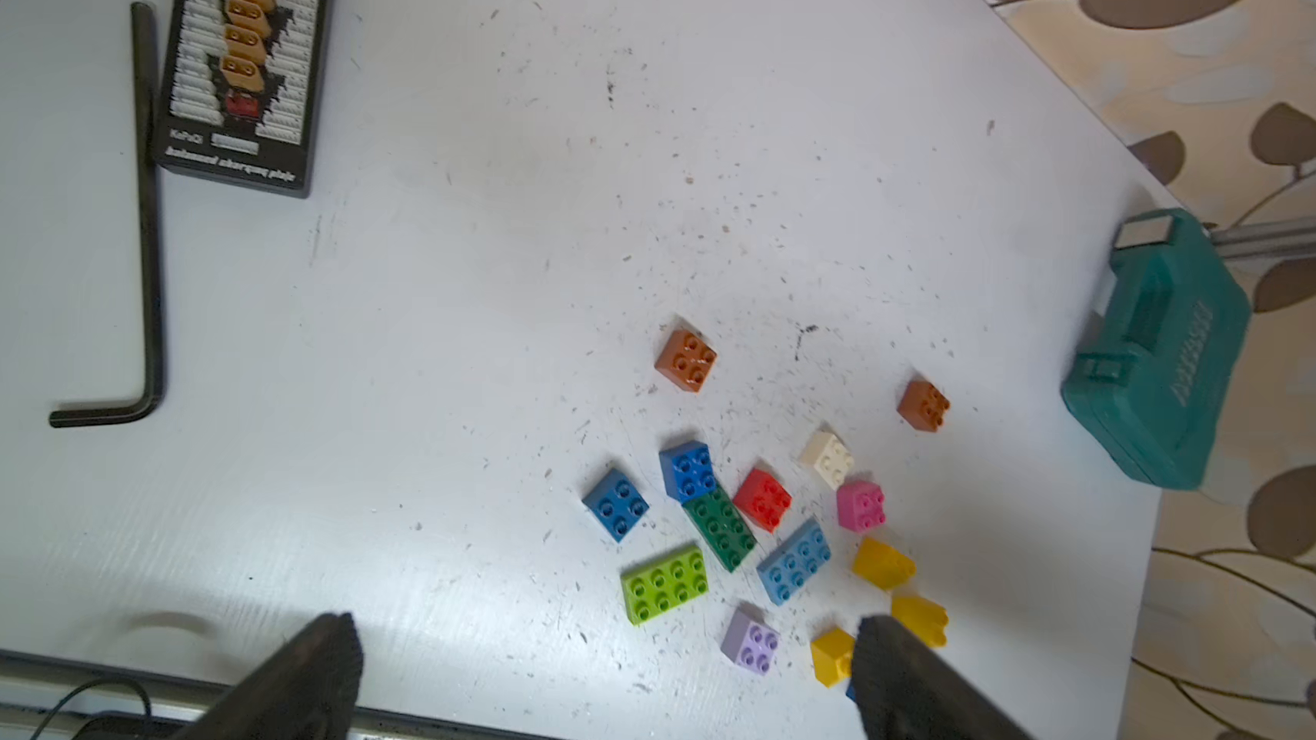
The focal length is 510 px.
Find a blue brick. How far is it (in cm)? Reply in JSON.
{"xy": [801, 555], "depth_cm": 41.2}
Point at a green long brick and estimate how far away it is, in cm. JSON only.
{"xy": [667, 580], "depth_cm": 36.8}
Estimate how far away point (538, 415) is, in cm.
34.4
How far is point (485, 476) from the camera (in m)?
0.331
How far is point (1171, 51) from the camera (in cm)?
52.4
